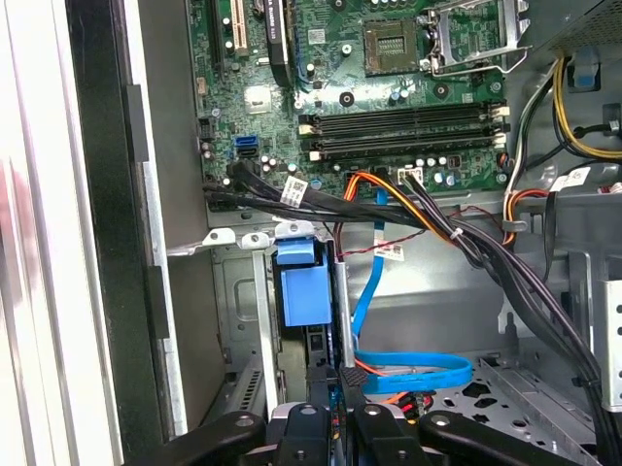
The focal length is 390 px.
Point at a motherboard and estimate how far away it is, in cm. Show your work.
Pixel: (318, 91)
Edges: (196, 98), (502, 98)
Apparent size = 502 − 196 = 306 px
Actual size ≈ 24.4 cm
Depth = focal length × actual size ÷ apparent size = 390 × 24.4 ÷ 306 = 31.1 cm
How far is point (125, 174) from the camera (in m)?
0.156
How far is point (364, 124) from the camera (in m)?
0.300
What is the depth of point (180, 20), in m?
0.285
